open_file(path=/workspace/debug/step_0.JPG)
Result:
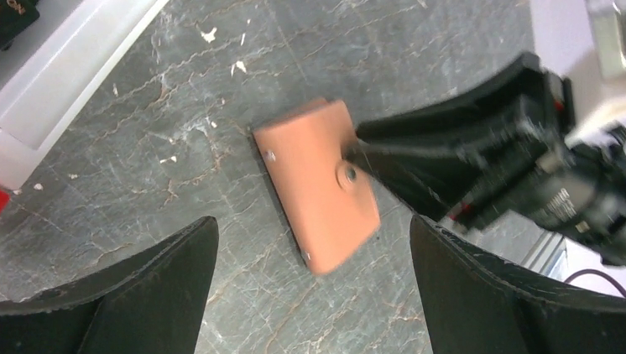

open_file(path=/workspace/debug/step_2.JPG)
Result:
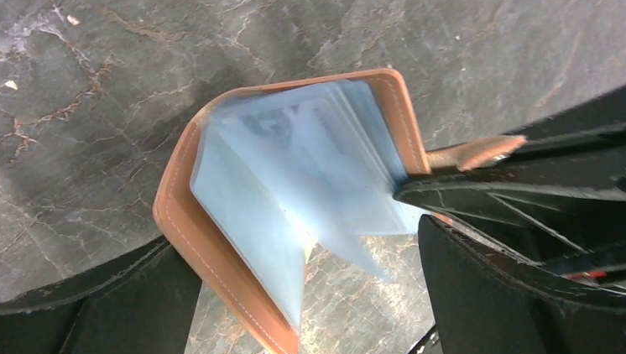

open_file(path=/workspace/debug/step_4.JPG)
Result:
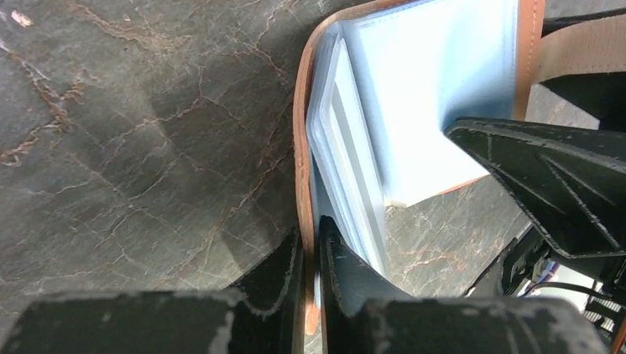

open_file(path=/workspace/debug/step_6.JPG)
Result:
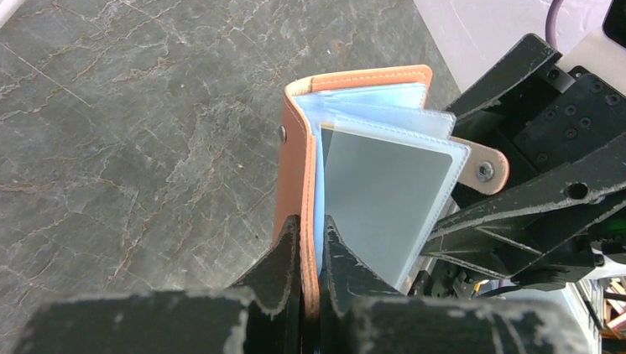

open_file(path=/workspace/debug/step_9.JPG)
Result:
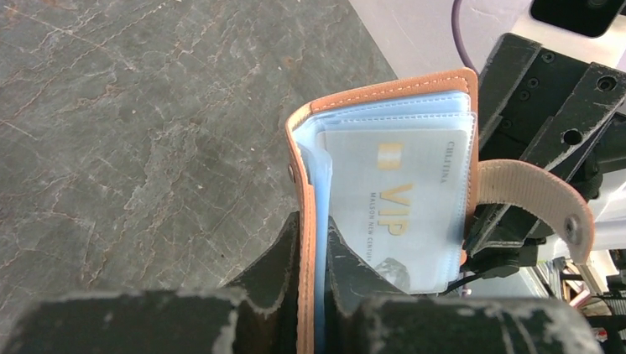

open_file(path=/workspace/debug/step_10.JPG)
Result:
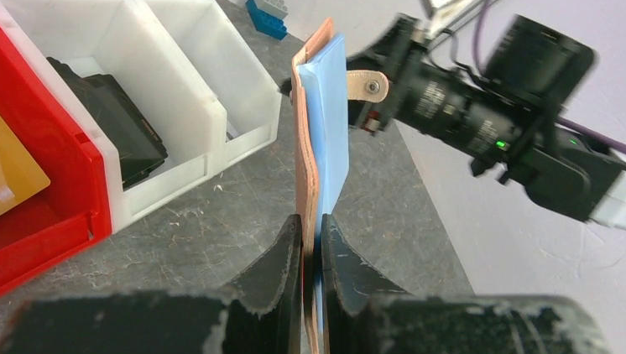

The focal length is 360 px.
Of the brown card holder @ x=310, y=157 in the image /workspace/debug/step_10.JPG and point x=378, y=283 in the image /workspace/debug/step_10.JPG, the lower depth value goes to point x=378, y=283 in the image /workspace/debug/step_10.JPG.
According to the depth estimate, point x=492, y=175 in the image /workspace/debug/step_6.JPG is 18.0 cm from the camera.
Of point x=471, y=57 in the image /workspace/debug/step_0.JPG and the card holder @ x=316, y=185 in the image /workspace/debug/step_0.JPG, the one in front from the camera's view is the card holder @ x=316, y=185 in the image /workspace/debug/step_0.JPG.
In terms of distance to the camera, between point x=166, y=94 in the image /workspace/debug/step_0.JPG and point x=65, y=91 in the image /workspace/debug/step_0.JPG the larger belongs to point x=166, y=94 in the image /workspace/debug/step_0.JPG.
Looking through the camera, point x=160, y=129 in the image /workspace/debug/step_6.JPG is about 25.9 cm away.
